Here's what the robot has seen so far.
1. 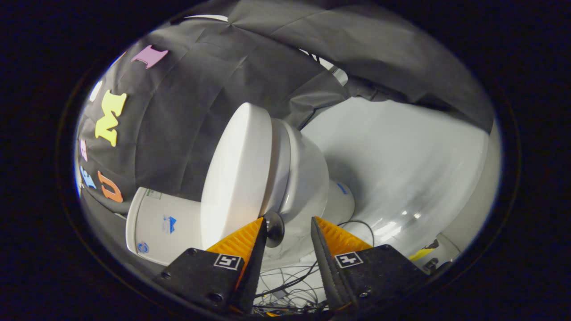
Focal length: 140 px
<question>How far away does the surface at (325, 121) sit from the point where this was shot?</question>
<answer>84.5 centimetres.</answer>
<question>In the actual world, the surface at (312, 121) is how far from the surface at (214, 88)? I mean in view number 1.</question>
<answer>71.9 centimetres.</answer>
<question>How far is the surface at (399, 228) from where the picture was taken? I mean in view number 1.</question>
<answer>31.1 centimetres.</answer>
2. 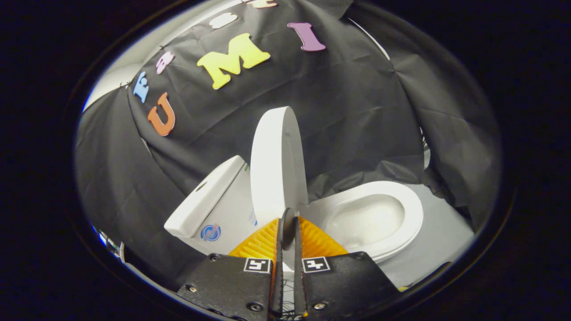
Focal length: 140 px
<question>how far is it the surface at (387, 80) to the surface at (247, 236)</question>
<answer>118.8 centimetres.</answer>
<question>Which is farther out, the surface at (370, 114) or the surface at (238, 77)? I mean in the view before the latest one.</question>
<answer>The surface at (238, 77).</answer>
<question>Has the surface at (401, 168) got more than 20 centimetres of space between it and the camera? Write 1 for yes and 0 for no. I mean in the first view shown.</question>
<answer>1</answer>
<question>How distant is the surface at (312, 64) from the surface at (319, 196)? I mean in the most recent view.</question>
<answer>116.3 centimetres.</answer>
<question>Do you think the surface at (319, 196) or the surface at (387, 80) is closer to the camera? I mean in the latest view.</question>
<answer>The surface at (387, 80).</answer>
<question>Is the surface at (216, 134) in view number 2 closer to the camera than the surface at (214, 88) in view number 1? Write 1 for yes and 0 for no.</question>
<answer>0</answer>
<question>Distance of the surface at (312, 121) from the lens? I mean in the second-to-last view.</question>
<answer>95.6 centimetres.</answer>
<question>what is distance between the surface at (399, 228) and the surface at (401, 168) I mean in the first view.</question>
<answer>23.5 centimetres.</answer>
